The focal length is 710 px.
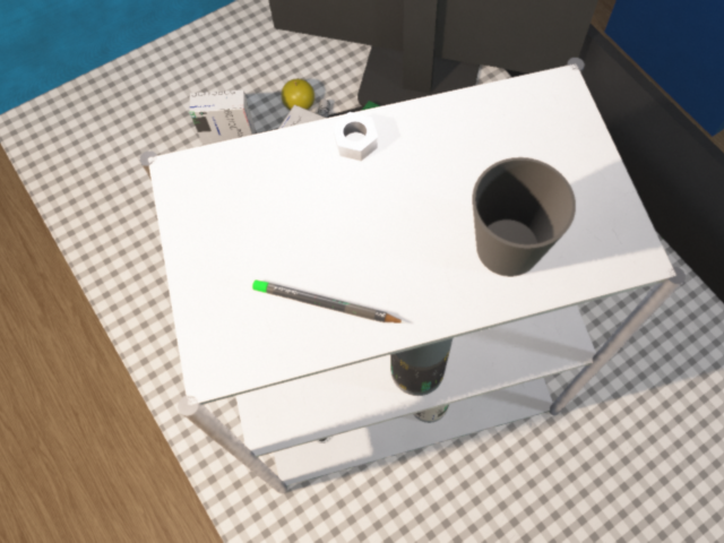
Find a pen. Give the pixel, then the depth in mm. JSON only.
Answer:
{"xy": [325, 302], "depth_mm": 622}

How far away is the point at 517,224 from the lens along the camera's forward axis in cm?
65.2

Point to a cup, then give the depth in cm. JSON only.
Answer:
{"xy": [519, 214], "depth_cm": 64.4}

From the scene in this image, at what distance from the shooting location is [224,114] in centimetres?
119.8

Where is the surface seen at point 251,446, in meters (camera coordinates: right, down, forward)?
(-0.130, 0.206, 0.849)

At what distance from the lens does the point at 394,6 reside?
1.22 m

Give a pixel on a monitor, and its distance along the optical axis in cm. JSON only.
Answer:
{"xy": [441, 34], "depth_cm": 125.5}

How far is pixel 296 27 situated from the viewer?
1.33m

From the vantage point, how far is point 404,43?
1.26m

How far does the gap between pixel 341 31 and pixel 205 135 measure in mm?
317

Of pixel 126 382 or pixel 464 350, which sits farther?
pixel 126 382

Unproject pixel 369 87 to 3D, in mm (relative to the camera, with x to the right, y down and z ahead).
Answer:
(15, -357, 1380)

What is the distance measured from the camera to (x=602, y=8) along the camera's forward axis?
2.29m

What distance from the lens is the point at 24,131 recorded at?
138.1cm

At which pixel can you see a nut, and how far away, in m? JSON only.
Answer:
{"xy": [355, 127], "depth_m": 0.696}

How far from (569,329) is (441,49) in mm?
635

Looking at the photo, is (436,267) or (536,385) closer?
(436,267)

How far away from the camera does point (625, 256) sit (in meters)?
0.64

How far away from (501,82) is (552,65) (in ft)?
1.94

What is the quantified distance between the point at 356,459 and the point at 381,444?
0.148ft

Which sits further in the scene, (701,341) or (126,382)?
(126,382)
